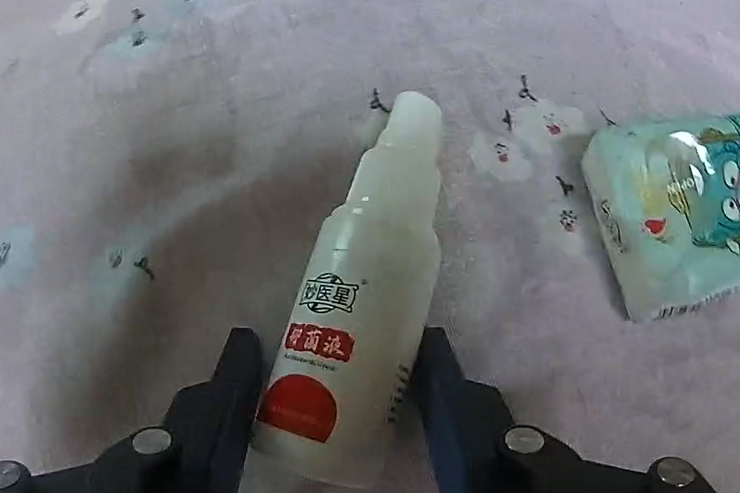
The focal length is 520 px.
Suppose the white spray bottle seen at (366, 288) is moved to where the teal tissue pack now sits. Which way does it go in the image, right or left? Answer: Right.
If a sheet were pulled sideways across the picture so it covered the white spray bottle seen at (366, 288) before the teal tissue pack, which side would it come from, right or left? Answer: Left.
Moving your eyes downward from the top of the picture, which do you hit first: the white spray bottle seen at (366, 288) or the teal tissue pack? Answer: The teal tissue pack.
